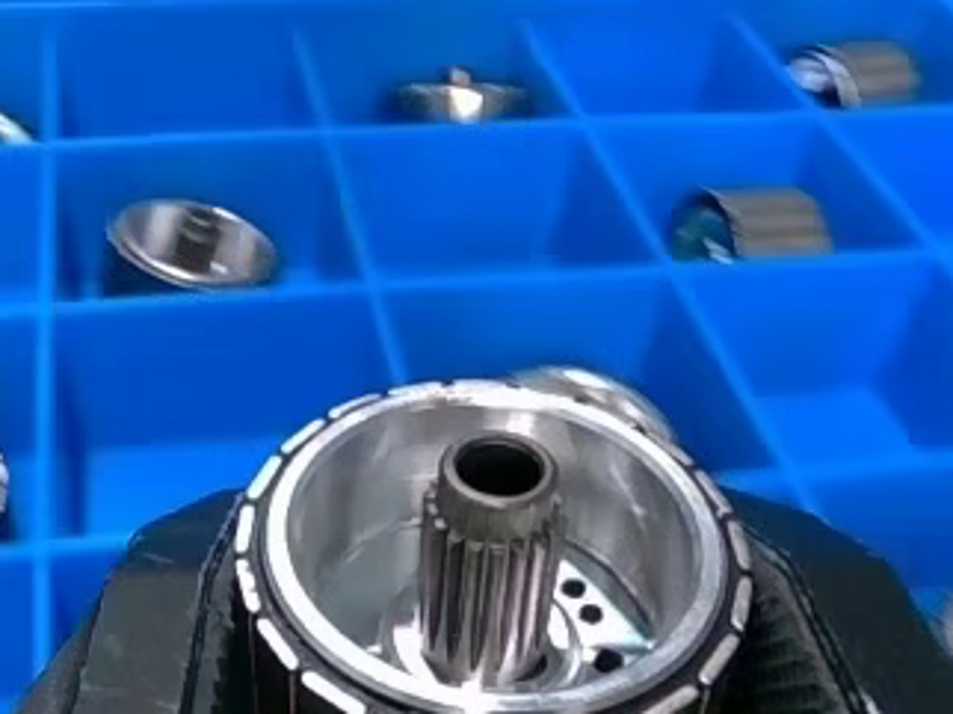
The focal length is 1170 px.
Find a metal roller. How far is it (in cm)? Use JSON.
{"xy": [489, 647], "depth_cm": 7.9}
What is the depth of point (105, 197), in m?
0.227
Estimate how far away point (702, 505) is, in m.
0.082
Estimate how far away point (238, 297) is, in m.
0.194
